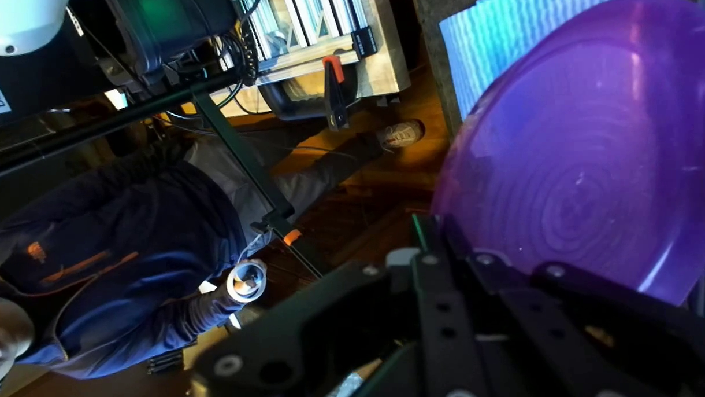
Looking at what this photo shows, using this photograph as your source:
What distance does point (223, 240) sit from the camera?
1303mm

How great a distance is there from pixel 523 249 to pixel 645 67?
9.2 centimetres

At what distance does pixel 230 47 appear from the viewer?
0.740m

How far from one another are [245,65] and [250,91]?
101 millimetres

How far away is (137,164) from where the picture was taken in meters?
1.232

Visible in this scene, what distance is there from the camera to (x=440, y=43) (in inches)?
16.57

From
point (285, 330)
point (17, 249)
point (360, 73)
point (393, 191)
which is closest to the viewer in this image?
point (285, 330)

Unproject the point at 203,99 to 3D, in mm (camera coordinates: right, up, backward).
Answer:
(-250, 166, -715)

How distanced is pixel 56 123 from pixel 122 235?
2329 millimetres

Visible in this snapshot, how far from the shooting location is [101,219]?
1127 mm

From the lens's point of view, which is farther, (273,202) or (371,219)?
(371,219)

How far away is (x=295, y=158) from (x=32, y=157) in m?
1.344

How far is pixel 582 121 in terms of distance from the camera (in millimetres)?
185

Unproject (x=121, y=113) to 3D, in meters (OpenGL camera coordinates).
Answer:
(-0.350, 0.129, -0.646)

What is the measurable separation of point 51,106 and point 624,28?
92.6cm

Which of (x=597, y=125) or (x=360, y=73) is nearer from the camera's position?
(x=597, y=125)

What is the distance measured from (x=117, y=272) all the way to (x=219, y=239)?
28.7cm

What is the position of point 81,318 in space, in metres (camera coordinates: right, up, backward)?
(-0.667, -0.295, -1.042)

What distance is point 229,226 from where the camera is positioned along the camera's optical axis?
1301 millimetres

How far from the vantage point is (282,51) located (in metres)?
0.686

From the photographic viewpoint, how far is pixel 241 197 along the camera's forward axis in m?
1.318

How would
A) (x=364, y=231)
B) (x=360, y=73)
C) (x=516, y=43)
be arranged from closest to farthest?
(x=516, y=43)
(x=360, y=73)
(x=364, y=231)

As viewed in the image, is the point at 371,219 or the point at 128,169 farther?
the point at 371,219
